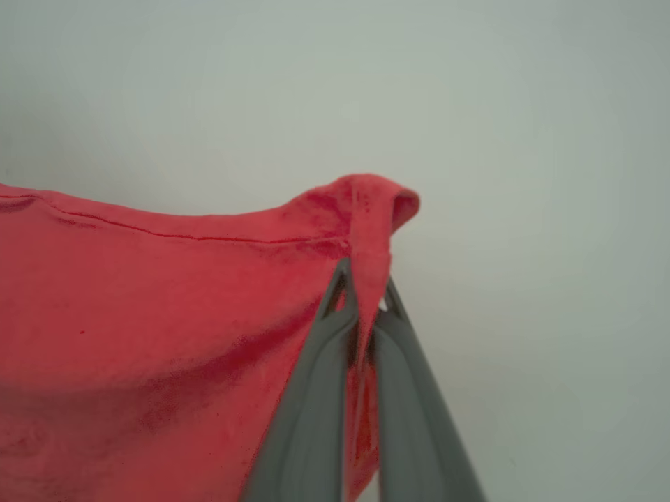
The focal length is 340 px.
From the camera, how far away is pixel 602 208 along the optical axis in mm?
241

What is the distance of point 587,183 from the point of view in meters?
0.24

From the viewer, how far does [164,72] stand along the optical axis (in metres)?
0.26

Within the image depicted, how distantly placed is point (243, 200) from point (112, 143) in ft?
0.41

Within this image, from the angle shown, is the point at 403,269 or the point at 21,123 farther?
the point at 21,123

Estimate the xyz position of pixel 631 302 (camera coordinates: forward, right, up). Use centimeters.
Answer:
(21.4, 20.0, -3.5)

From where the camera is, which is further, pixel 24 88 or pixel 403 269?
pixel 24 88

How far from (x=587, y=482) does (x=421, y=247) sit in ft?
0.83

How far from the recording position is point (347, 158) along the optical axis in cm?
24.4

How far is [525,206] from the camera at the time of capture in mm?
232

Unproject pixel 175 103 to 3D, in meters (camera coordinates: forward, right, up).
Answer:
(0.263, -0.121, 0.113)

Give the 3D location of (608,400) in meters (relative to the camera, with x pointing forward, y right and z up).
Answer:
(0.241, 0.207, -0.114)

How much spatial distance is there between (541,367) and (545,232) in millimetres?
104

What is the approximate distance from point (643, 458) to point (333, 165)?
33.6cm

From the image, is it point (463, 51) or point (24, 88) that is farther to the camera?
point (24, 88)

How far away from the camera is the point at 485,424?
0.28m

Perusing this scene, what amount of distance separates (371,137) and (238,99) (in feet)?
0.33

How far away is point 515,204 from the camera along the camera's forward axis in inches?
9.11

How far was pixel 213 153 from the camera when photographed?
0.874ft

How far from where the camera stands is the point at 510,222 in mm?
226

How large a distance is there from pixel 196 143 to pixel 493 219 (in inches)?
8.97
